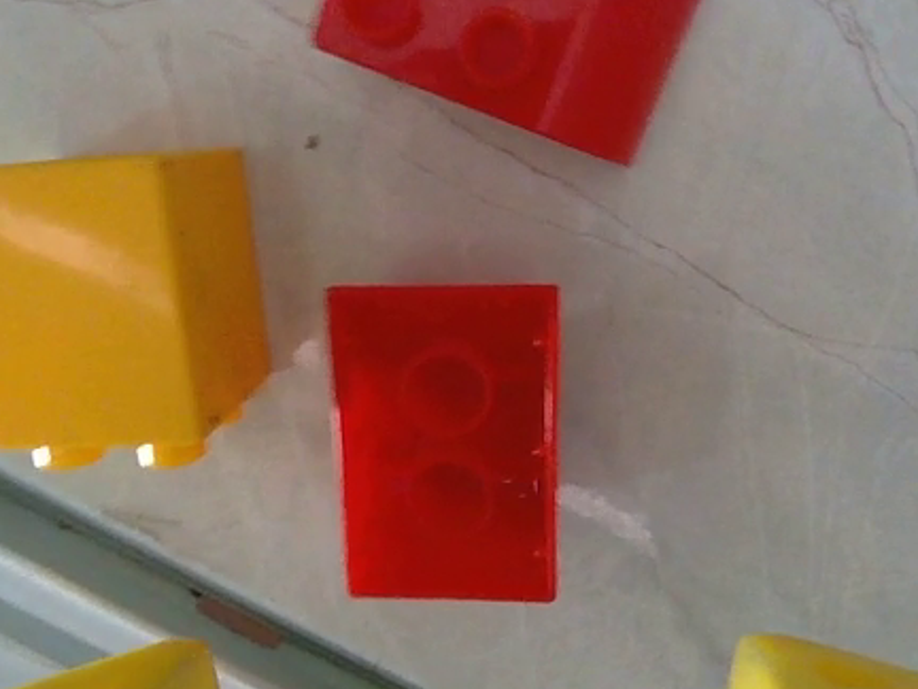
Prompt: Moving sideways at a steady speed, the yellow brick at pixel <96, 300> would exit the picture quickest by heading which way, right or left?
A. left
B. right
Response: A

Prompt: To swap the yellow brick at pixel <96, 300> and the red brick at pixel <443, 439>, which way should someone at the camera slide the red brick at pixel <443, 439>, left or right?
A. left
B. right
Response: A

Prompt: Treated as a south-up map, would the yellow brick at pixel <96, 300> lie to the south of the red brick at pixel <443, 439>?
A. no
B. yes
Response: B

